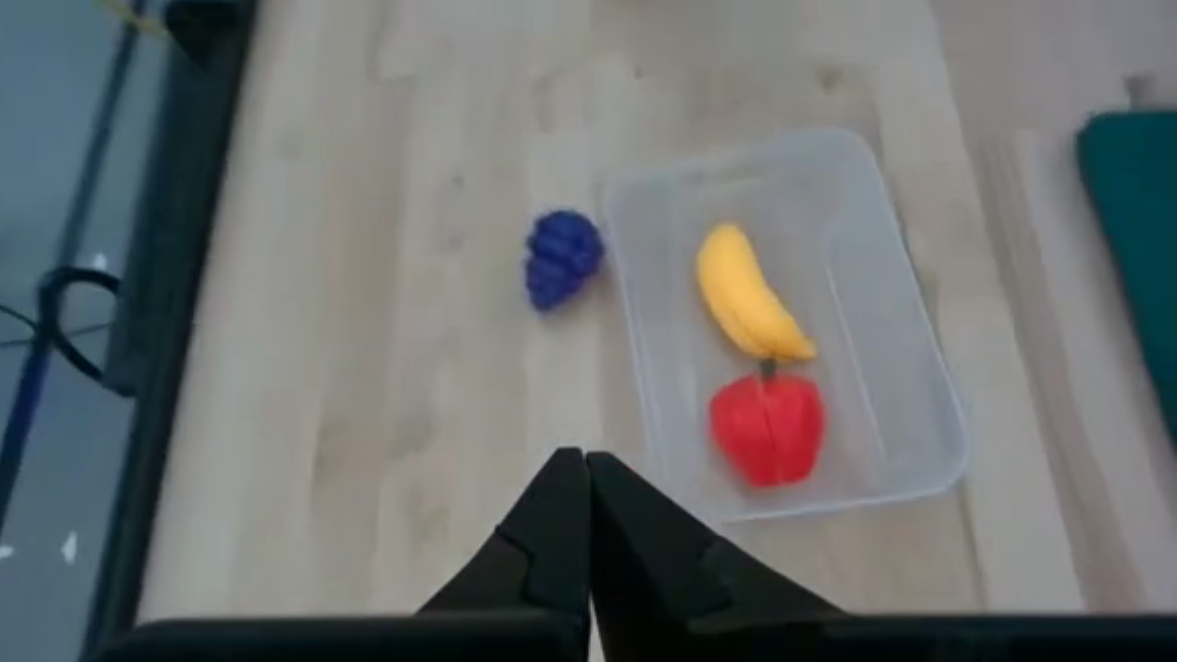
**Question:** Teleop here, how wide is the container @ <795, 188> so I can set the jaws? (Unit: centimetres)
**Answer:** 16.5 cm.

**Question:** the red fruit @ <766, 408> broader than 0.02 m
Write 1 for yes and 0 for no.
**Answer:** 1

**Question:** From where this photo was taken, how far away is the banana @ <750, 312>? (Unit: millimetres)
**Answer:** 360 mm.

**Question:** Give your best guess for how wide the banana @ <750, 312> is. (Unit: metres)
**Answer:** 0.033 m.

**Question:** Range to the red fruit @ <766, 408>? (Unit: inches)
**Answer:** 12.6 in.

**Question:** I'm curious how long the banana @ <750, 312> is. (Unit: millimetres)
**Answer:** 82 mm.

